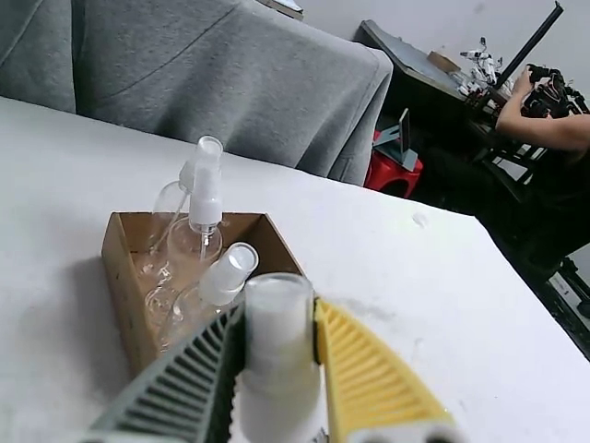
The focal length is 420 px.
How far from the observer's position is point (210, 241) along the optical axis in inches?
11.78

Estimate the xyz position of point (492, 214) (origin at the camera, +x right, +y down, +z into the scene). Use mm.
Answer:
(733, -29, 1559)

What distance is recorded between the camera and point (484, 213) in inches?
62.15

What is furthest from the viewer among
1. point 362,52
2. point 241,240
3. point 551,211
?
point 551,211

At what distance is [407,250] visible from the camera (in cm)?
59.9

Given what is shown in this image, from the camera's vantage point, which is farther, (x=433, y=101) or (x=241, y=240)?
(x=433, y=101)

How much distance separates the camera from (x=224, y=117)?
518 mm

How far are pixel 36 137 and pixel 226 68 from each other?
0.210 meters

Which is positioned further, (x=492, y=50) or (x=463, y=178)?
(x=492, y=50)

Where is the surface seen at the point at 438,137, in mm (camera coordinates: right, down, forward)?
(603, -358, 1774)

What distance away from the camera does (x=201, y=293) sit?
0.245 metres

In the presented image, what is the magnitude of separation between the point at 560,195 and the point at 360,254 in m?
1.165

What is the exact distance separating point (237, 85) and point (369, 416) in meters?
0.463

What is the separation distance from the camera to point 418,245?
623 mm

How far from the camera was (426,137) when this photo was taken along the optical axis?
1745 millimetres

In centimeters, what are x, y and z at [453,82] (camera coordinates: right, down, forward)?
(66.4, -59.2, 177.1)

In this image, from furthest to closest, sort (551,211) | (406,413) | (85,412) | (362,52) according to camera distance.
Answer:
(551,211)
(362,52)
(85,412)
(406,413)

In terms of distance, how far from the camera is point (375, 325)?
453 millimetres

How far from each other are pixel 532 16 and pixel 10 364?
2549 mm

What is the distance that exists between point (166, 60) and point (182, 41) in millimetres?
28

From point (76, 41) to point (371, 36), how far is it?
1531 mm

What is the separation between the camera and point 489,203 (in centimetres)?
156.8
